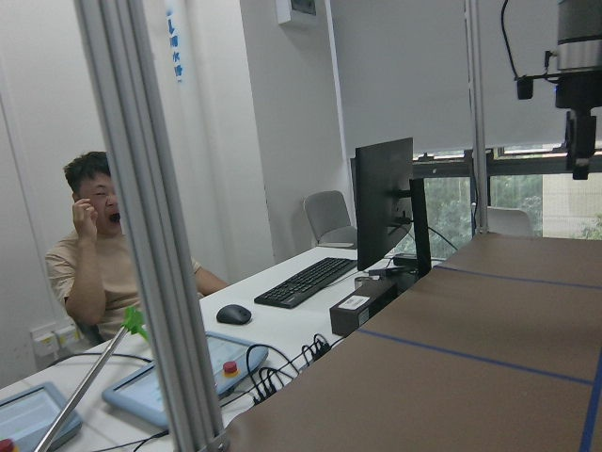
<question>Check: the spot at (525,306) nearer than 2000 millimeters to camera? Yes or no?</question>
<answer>Yes.</answer>
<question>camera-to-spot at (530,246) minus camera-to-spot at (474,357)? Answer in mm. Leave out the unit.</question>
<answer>620</answer>
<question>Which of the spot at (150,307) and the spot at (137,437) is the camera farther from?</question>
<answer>spot at (137,437)</answer>
